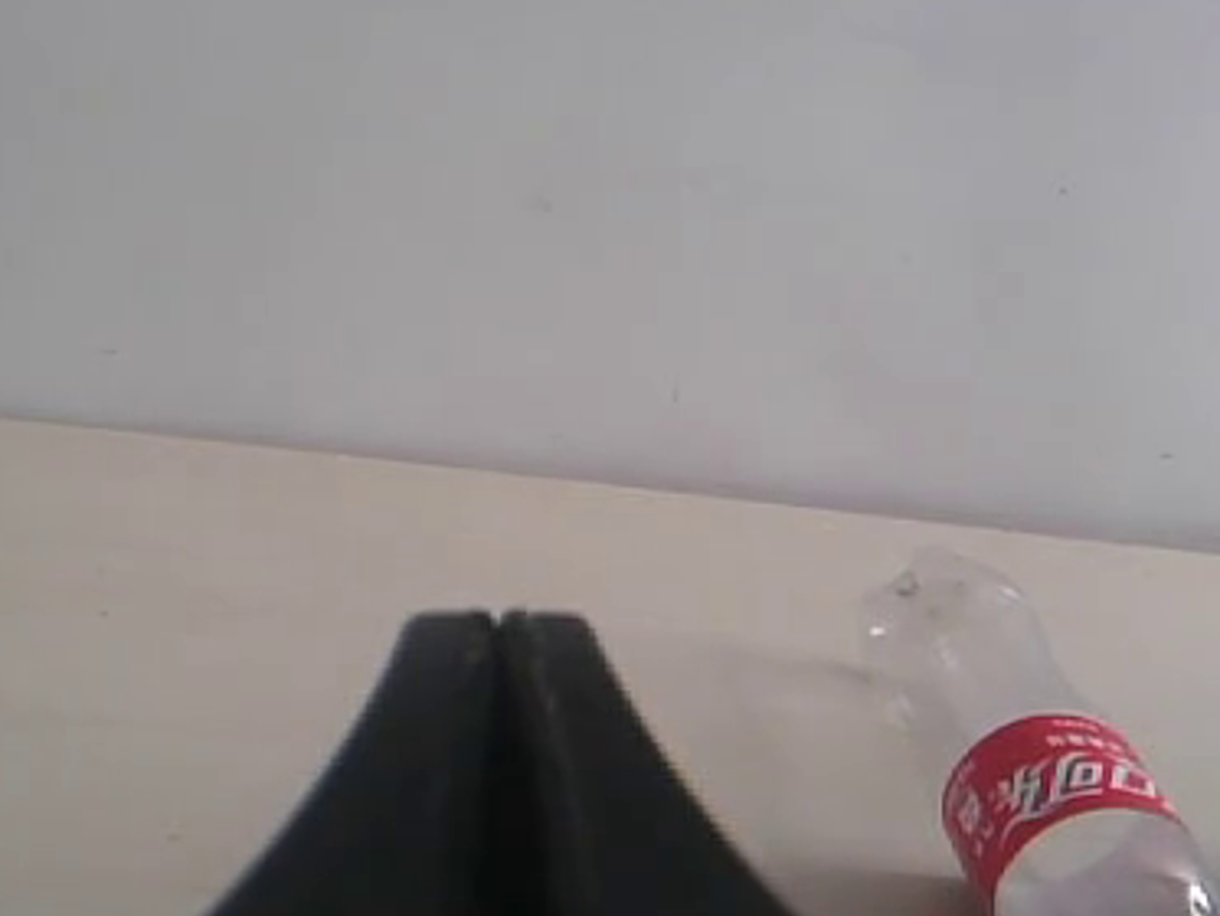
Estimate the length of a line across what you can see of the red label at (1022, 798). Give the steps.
Actual span ≈ 5.8 cm
Opposite edges: (946, 831), (1133, 752)
Span in pixels = √((1133 - 946)² + (831 - 752)²) = 203 px
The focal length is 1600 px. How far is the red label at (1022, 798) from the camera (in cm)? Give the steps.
Depth = focal length × actual span / span in pixels = 1600 × 5.8 / 203 = 45.7 cm
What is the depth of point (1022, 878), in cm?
44.5
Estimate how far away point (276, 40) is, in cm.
64.2
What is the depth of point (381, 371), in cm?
70.0
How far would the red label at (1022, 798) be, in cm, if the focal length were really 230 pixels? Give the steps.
Depth = focal length × actual span / span in pixels = 230 × 5.8 / 203 = 6.6 cm
